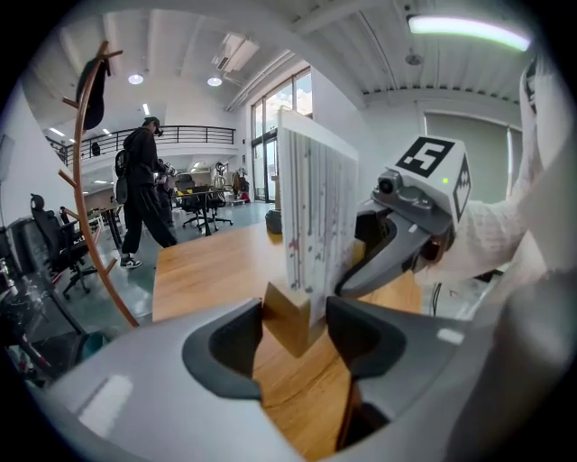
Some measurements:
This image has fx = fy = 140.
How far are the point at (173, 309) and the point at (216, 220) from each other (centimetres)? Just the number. 258.2
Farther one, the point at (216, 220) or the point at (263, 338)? point at (216, 220)
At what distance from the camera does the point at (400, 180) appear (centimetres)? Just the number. 12.3
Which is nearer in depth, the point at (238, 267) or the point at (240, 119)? point at (238, 267)
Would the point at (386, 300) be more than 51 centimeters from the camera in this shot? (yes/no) No
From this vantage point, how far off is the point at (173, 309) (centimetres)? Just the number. 26.5
